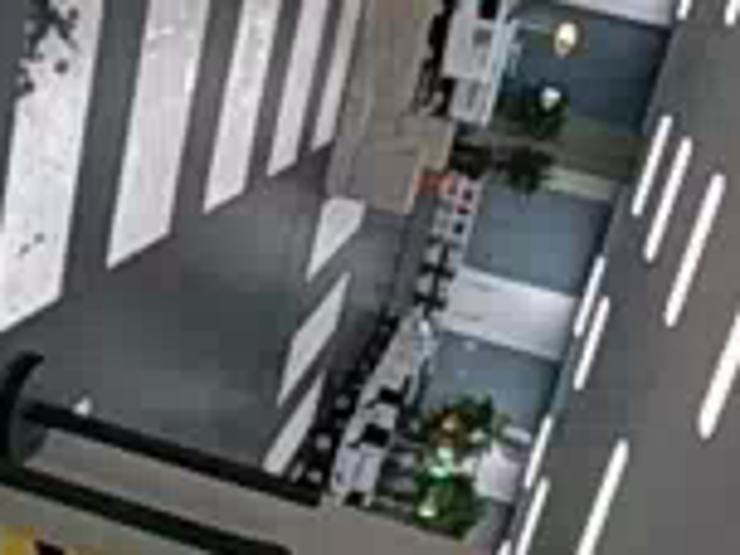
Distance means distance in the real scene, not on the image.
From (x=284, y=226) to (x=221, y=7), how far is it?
220.2 cm

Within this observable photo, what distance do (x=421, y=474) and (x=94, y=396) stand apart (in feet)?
26.459

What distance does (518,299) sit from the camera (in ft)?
49.458

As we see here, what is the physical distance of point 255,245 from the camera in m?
5.228

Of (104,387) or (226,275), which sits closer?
(104,387)

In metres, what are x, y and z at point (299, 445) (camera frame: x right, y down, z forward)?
(-0.591, 1.385, 8.612)

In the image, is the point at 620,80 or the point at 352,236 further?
the point at 620,80

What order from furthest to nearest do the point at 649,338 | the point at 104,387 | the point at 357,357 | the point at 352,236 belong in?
the point at 357,357
the point at 649,338
the point at 352,236
the point at 104,387

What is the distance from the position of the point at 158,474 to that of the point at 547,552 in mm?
8105

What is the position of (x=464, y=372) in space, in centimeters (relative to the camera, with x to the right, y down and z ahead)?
(133.4, 138.4, 1537.5)

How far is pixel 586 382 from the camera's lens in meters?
11.899

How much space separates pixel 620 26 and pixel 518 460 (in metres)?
5.904

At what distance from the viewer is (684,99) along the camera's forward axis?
11742 millimetres

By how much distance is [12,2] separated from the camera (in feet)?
7.534

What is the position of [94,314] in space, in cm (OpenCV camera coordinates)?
(-87.8, 11.7, 330.1)

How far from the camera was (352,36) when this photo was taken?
630.7 cm

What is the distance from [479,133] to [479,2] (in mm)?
5687

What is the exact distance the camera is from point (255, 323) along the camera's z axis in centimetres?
571.4

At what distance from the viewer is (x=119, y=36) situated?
2927 mm

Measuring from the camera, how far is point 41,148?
8.638ft

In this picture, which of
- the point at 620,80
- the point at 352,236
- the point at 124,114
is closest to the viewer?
the point at 124,114

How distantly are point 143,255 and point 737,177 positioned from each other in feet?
17.950

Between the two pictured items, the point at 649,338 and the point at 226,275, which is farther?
the point at 649,338
